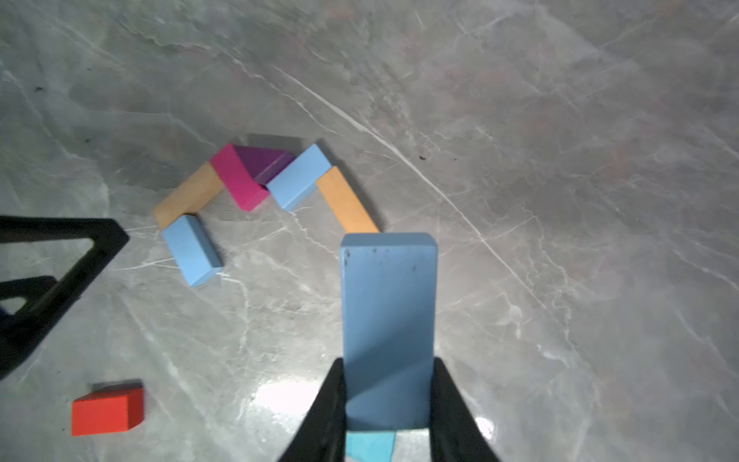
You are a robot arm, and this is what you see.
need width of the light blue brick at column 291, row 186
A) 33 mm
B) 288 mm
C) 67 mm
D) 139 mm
A
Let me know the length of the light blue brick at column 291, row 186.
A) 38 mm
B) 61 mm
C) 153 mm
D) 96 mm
B
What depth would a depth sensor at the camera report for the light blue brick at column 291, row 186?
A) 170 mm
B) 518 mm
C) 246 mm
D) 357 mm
C
